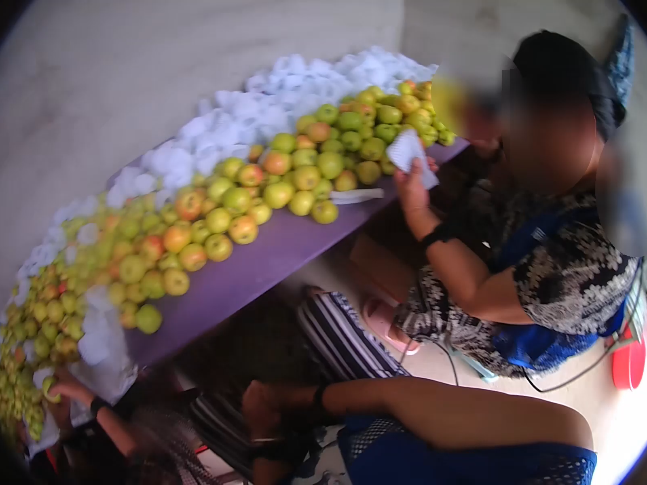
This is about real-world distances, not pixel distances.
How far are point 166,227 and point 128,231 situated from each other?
0.604 feet

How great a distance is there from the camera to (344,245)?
882 mm

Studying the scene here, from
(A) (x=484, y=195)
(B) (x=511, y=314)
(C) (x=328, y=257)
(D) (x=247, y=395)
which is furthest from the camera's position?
(C) (x=328, y=257)

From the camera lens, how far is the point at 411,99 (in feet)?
2.167

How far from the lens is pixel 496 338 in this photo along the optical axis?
0.405 meters

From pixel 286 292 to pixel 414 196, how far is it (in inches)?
24.64

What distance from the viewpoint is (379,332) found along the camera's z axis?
2.679 ft

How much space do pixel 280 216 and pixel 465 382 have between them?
934 millimetres

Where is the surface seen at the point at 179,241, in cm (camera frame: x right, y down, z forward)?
(-32.8, -0.3, 50.0)

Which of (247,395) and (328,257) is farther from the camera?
(328,257)

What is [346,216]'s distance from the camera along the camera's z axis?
0.610 m

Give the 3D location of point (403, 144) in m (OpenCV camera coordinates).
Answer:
(0.142, -0.175, 0.403)

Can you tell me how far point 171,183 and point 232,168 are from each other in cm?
22.3

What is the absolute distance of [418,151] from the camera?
1.351 ft

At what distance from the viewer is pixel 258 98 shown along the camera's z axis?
70.2 cm

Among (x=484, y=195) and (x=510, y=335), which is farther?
(x=484, y=195)

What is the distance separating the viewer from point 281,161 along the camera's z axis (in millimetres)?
589

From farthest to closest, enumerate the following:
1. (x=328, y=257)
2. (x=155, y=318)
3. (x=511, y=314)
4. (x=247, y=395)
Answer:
1. (x=328, y=257)
2. (x=155, y=318)
3. (x=247, y=395)
4. (x=511, y=314)

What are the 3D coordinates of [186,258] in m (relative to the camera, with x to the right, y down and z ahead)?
(-0.310, 0.036, 0.501)

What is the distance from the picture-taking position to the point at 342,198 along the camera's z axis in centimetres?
62.0

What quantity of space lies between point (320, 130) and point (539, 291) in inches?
23.60

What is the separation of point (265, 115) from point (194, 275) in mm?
497

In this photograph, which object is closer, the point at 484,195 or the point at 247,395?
the point at 247,395
